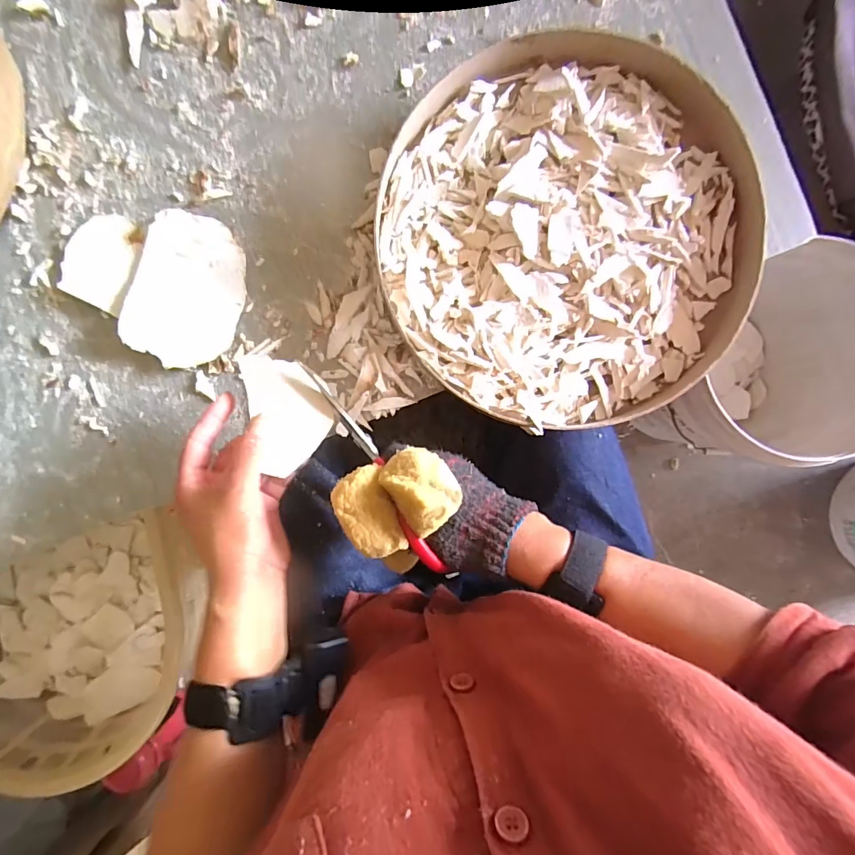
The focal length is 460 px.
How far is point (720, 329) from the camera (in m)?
0.36
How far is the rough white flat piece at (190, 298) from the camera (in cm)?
40.0
